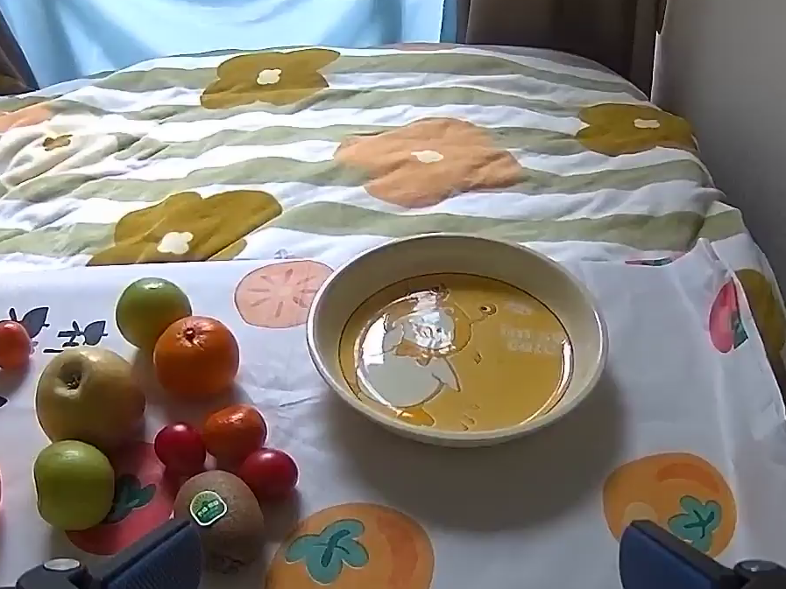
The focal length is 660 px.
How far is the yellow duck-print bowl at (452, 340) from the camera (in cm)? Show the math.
Actual size ≈ 19.9 cm
Opposite edges: (307, 326), (605, 353)
Size in pixels = √((605 - 307)² + (353 - 326)²) = 299 px
Distance = focal length · actual size / size in pixels = 660 · 19.9 / 299 = 43.9 cm
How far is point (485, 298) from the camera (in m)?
0.492
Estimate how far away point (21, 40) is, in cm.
145.5
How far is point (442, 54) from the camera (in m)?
1.262
